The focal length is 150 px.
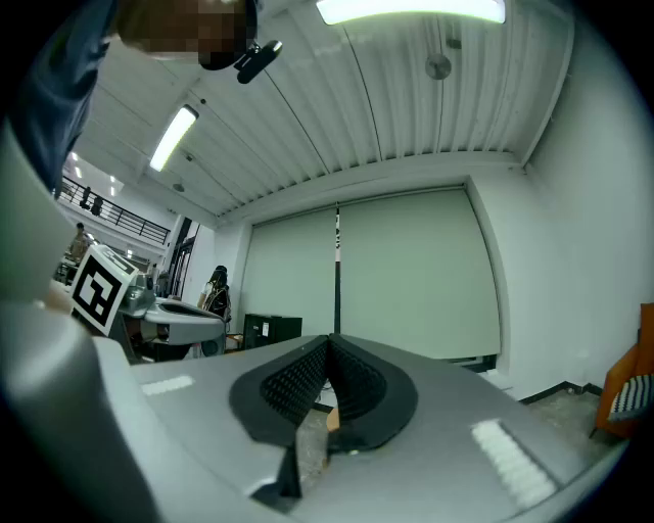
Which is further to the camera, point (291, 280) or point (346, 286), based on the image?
point (291, 280)

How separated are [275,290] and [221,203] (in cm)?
211.2

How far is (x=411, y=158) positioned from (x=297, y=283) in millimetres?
2141

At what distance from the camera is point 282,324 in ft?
3.867

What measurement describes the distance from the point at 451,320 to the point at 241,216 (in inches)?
135.85

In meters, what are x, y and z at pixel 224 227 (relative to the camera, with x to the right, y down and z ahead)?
(-2.269, -0.683, 2.934)

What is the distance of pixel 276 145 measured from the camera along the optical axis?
5.124ft

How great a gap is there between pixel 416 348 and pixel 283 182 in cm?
271.9

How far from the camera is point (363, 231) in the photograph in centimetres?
185.6

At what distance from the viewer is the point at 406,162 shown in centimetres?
156.6

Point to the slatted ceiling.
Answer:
(409, 101)

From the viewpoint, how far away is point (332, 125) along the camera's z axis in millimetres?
1313

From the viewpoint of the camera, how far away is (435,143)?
1302 millimetres

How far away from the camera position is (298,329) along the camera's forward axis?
136.1 cm

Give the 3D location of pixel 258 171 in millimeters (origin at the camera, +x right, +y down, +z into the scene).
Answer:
(-1022, -1267, 1932)

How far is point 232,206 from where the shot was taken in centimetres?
269.2

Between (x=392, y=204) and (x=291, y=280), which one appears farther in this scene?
(x=291, y=280)

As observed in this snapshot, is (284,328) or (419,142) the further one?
(419,142)
